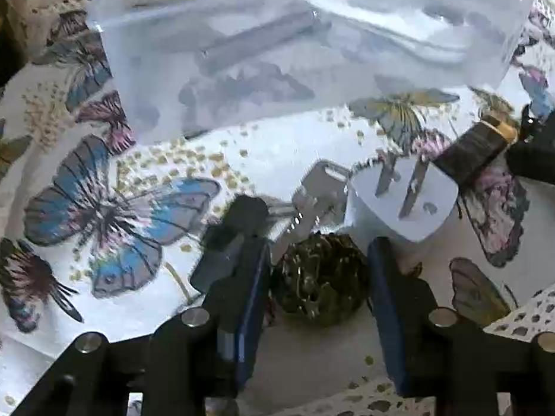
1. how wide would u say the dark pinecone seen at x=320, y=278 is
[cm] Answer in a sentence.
It's about 3.3 centimetres across.
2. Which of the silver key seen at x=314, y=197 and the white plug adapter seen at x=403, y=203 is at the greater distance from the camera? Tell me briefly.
The silver key, by depth.
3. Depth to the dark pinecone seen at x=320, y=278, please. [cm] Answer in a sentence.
It's 11.1 centimetres away.
